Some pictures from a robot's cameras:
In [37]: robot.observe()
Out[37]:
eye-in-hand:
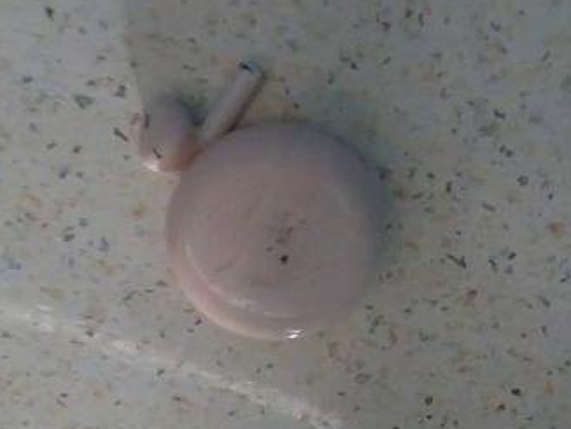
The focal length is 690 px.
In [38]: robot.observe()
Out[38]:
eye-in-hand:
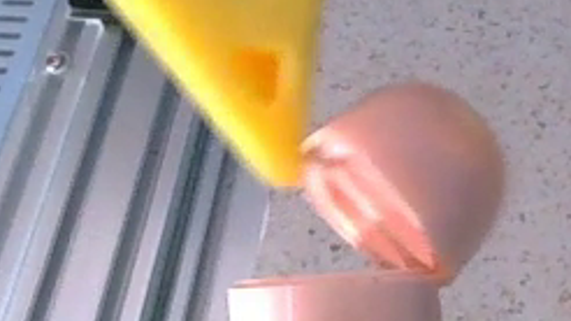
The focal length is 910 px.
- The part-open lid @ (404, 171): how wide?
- approx. 20 mm
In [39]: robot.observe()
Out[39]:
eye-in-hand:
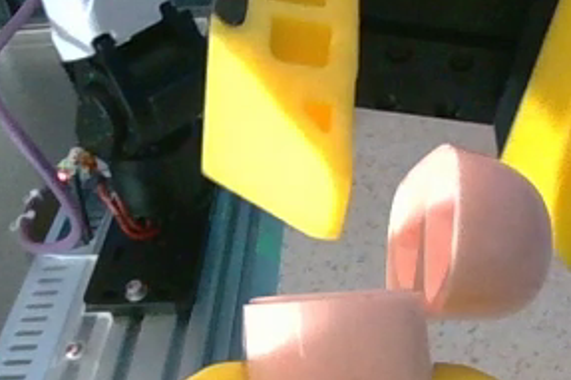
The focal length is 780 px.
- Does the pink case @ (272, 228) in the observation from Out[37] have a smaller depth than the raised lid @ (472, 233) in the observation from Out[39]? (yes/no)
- no
